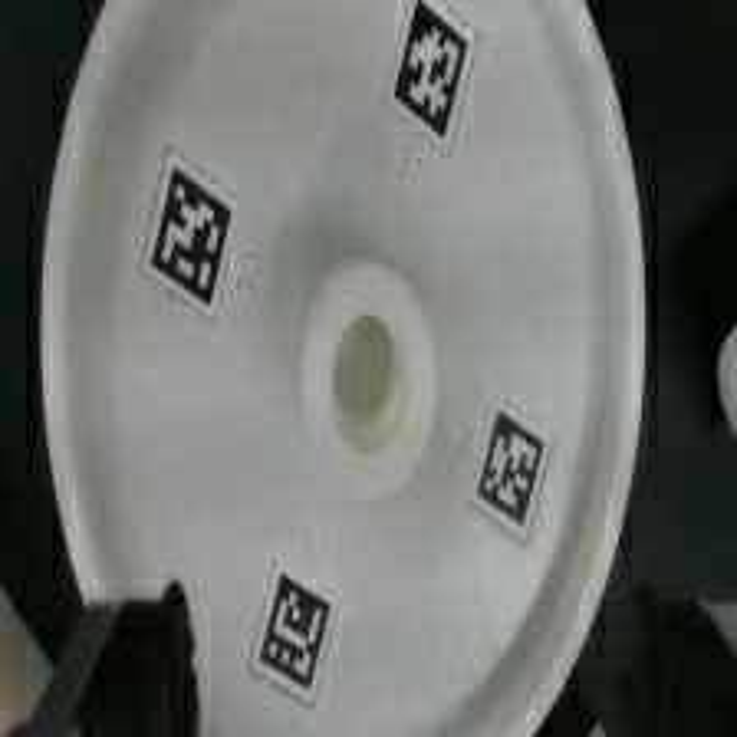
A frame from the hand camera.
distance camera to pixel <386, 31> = 175 millimetres
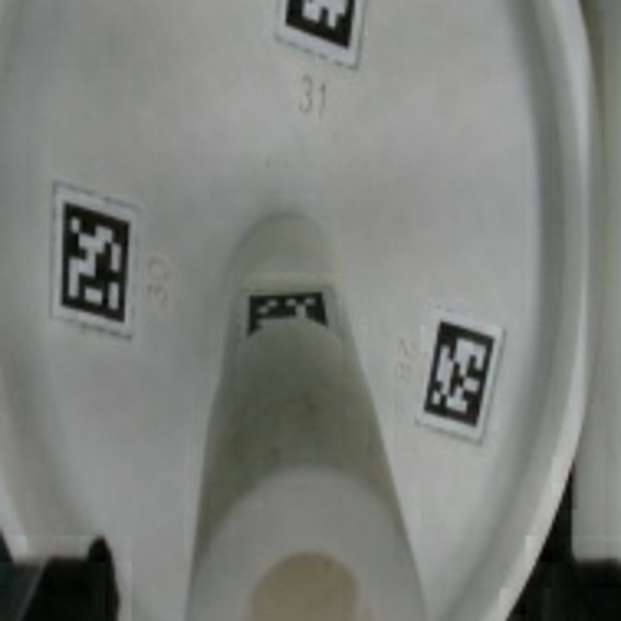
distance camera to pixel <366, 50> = 162 millimetres
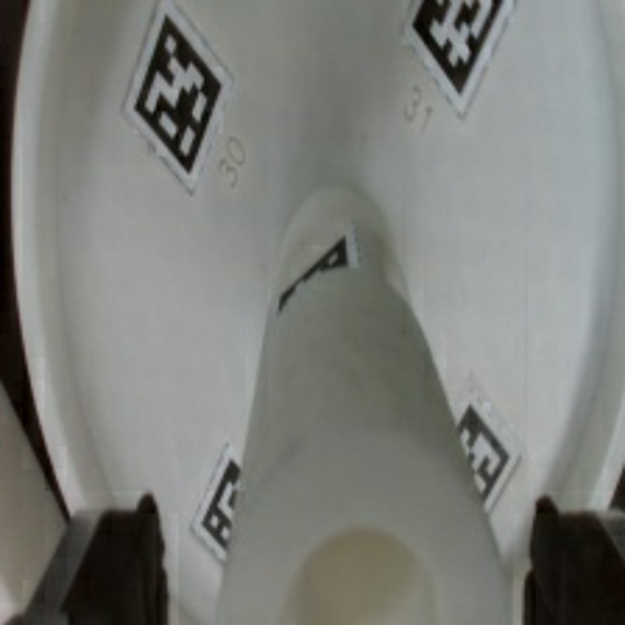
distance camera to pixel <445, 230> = 152 millimetres
